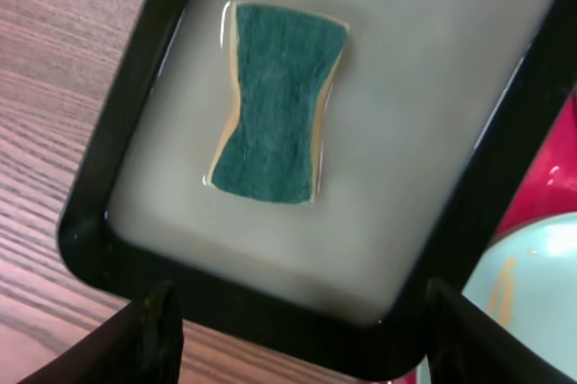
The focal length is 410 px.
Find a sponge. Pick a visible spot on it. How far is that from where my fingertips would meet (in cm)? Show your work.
Where the fingertips would meet: pixel (299, 302), depth ≈ 9.5 cm
Sponge: pixel (272, 102), depth ≈ 18.6 cm
Ahead = object depth - fingertip depth = 18.6 - 9.5 = 9.1 cm
Right of the fingertips ≈ -1.3 cm
Down from the fingertips ≈ -5.8 cm
Total distance = √(ahead² + right² + down²) = √(9.1² + (-1.3)² + (-5.8)²) = 10.9 cm
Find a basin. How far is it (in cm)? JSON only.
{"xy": [128, 117], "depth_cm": 19.7}
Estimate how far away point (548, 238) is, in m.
0.244
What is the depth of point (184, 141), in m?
0.213
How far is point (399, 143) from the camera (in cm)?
22.5
